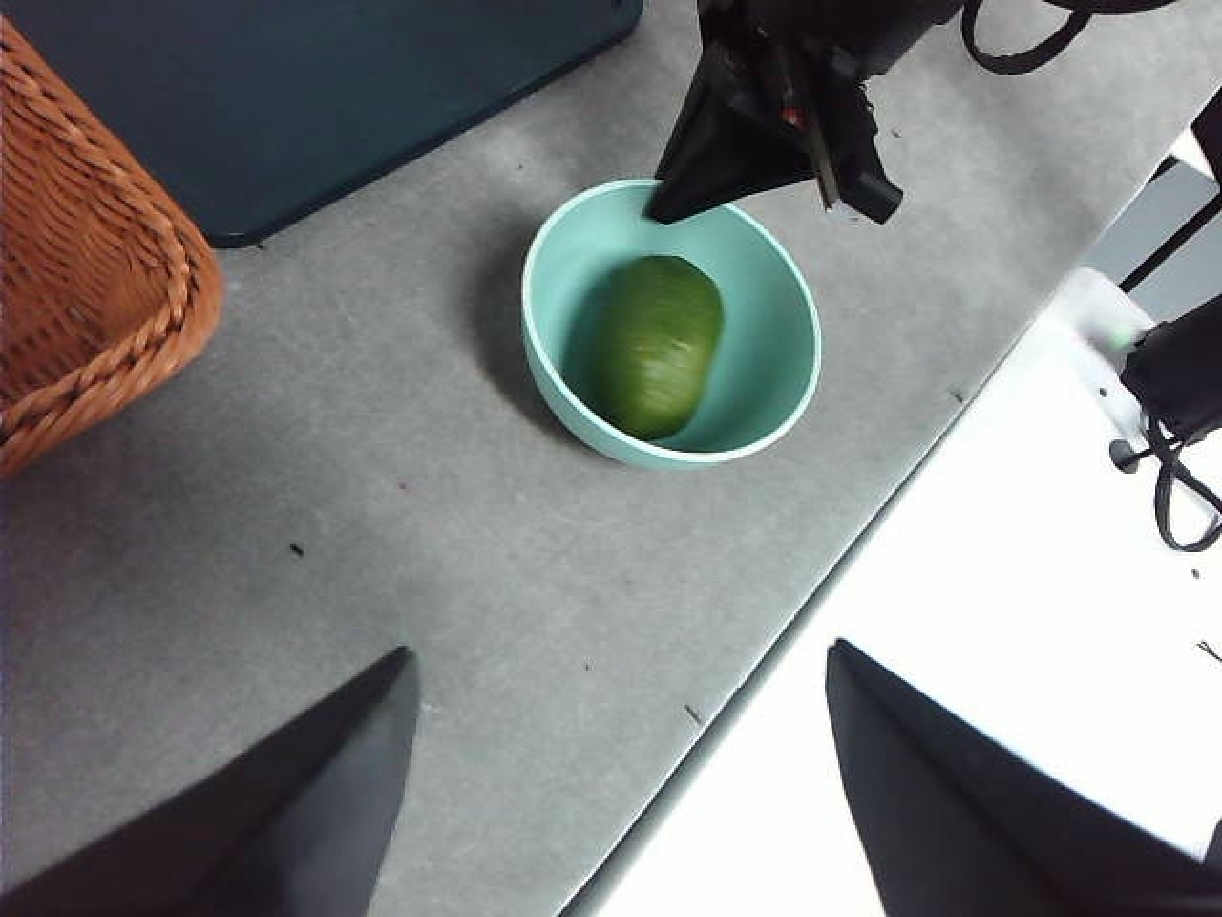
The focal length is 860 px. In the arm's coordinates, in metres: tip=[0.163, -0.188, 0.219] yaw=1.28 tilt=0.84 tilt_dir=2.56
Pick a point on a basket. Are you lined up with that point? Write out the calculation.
Basket: pixel (107, 272)
Where the gripper would land if lowered straight down: (453, 787)
Offset right in the picture ≈ -0.129 m
Offset up in the picture ≈ 0.152 m
Picture right, in the arm's axes = (cos(yaw), sin(yaw)) = (cos(1.28), sin(1.28)) = (0.287, 0.958)
Picture up, in the arm's axes = (-sin(yaw), cos(yaw)) = (-0.958, 0.287)
Move = offset right × picture right + offset up × picture up = -0.129 × (0.287, 0.958) + 0.152 × (-0.958, 0.287) = (-0.183, -0.080) m
Goal = tip + move = (0.163, -0.188) + (-0.183, -0.080) = (-0.020, -0.268) m
Length of the move = √((-0.183)² + (-0.080)²) = 0.200 m
Lined up (within 0.02 m)? 0.200 ≥ 0.02, so no
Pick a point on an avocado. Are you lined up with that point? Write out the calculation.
Avocado: pixel (659, 323)
Where the gripper would land if lowered straight down: (453, 787)
Offset right in the picture ≈ 0.062 m
Offset up in the picture ≈ 0.167 m
Picture right, in the arm's axes = (cos(yaw), sin(yaw)) = (cos(1.28), sin(1.28)) = (0.287, 0.958)
Picture up, in the arm's axes = (-sin(yaw), cos(yaw)) = (-0.958, 0.287)
Move = offset right × picture right + offset up × picture up = 0.062 × (0.287, 0.958) + 0.167 × (-0.958, 0.287) = (-0.142, 0.107) m
Goal = tip + move = (0.163, -0.188) + (-0.142, 0.107) = (0.021, -0.081) m
Length of the move = √((-0.142)² + 0.107²) = 0.178 m
Lined up (within 0.02 m)? 0.178 ≥ 0.02, so no
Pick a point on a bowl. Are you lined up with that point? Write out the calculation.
Bowl: pixel (770, 348)
Where the gripper would land if lowered straight down: (453, 787)
Offset right in the picture ≈ 0.116 m
Offset up in the picture ≈ 0.173 m
Picture right, in the arm's axes = (cos(yaw), sin(yaw)) = (cos(1.28), sin(1.28)) = (0.287, 0.958)
Picture up, in the arm's axes = (-sin(yaw), cos(yaw)) = (-0.958, 0.287)
Move = offset right × picture right + offset up × picture up = 0.116 × (0.287, 0.958) + 0.173 × (-0.958, 0.287) = (-0.132, 0.161) m
Goal = tip + move = (0.163, -0.188) + (-0.132, 0.161) = (0.031, -0.027) m
Length of the move = √((-0.132)² + 0.161²) = 0.208 m
Lined up (within 0.02 m)? 0.208 ≥ 0.02, so no
